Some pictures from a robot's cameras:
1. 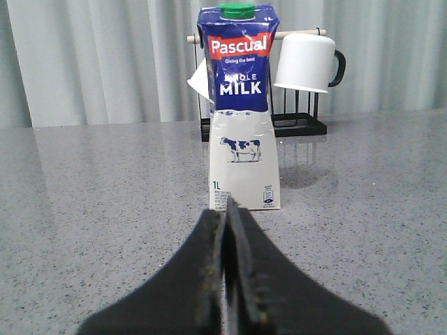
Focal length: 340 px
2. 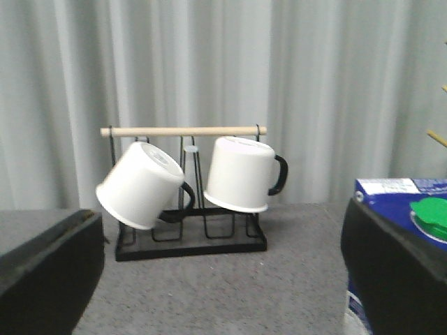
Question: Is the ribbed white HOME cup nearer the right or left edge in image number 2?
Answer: left

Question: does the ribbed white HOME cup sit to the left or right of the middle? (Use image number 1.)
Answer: right

